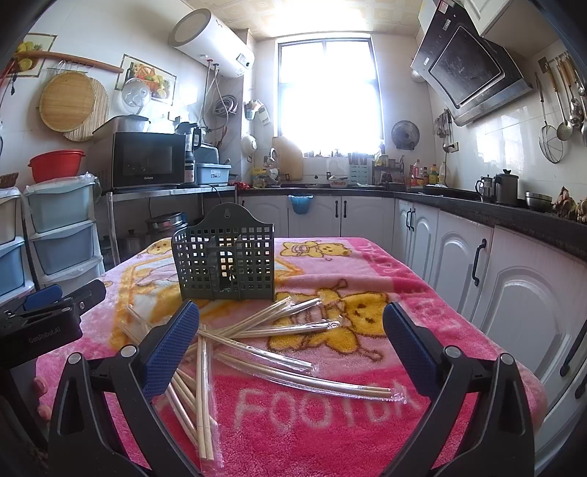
**Question:** Say the depth of point 179,131. [feet] Reply in plain English.
**Answer:** From the lens, point 179,131 is about 3.9 feet away.

**Question:** Which would the camera see as farther away: point 337,254 or point 390,208? Reply in plain English.
**Answer:** In this photo, of point 337,254 and point 390,208, the more distant one is point 390,208.

**Question:** What is the Euclidean distance between point 329,213 and point 337,254? [feet] Reply in plain English.
**Answer:** Point 337,254 lies at a distance from point 329,213 of about 3.6 feet.

